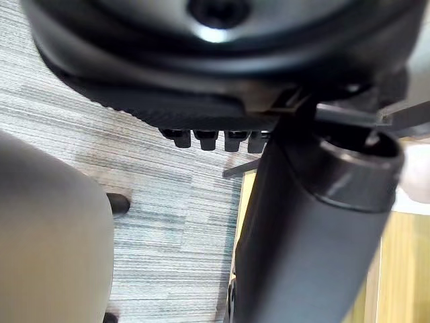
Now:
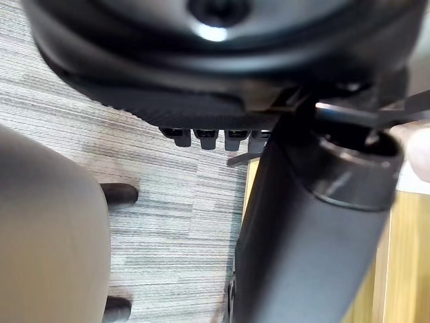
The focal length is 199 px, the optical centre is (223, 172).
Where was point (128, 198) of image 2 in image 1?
[119, 208]
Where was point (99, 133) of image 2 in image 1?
[93, 143]
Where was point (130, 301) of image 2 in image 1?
[117, 317]
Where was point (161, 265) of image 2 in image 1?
[151, 279]
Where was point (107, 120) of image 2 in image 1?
[101, 131]
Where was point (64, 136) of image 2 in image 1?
[58, 145]
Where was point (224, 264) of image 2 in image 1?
[217, 279]
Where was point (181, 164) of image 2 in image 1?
[175, 175]
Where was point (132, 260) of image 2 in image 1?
[120, 273]
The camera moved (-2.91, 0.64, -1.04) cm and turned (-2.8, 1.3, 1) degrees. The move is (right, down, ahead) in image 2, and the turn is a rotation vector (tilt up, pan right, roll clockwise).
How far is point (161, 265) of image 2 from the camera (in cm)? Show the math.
In image 1: (151, 279)
Lens distortion: small
Without the rotation = (151, 279) rotated by (2.8, -1.3, -1) degrees = (149, 269)
Shift in x = 149 - 161 = -12 px
Pixels from centre = 149 - 223 = -74 px
Depth = (focal length * move right - pixels from centre * move ahead) / shift = (199 * (-2.91) - (-74) * (-1.04)) / (-12) = (-579.09 - 76.96) / (-12) = -656.05 / (-12) = 54.7 cm
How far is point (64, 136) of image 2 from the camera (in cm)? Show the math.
In image 1: (58, 145)
Lens distortion: small
Without the rotation = (58, 145) rotated by (2.8, -1.3, -1) degrees = (48, 137)
Shift in x = 48 - 64 = -16 px
Pixels from centre = 48 - 223 = -175 px
Depth = (focal length * move right - pixels from centre * move ahead) / shift = (199 * (-2.91) - (-175) * (-1.04)) / (-16) = (-579.09 - 182) / (-16) = -761.09 / (-16) = 47.6 cm
